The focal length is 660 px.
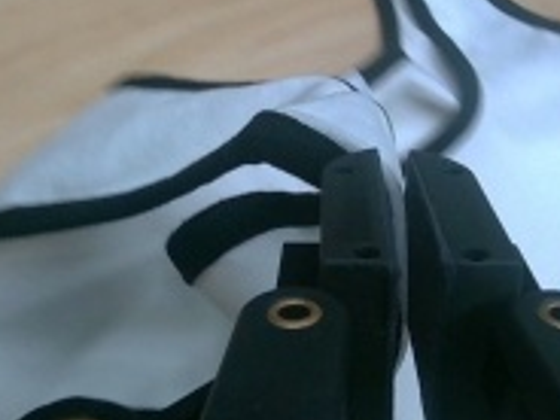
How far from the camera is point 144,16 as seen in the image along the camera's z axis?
266 millimetres

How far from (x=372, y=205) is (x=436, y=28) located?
229 millimetres

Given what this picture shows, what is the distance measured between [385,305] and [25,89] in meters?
0.192

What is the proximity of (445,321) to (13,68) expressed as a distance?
0.207 metres

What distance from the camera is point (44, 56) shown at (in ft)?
0.797

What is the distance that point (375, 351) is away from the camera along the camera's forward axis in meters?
0.078

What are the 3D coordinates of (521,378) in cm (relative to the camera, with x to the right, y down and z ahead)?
(2.4, 1.7, 6.5)

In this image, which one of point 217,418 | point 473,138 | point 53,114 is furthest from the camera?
point 473,138

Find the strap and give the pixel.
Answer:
[290,144]

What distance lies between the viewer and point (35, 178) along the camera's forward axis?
209 mm

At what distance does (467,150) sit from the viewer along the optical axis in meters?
0.251

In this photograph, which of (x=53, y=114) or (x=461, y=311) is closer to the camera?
(x=461, y=311)

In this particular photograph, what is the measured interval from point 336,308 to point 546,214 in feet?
0.647

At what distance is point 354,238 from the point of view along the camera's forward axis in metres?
0.082

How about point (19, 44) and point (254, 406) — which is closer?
point (254, 406)

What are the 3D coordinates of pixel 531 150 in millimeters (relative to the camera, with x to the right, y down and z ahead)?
(101, -24, 259)

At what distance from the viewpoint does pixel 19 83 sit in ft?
0.768

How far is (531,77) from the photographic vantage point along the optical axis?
10.68 inches
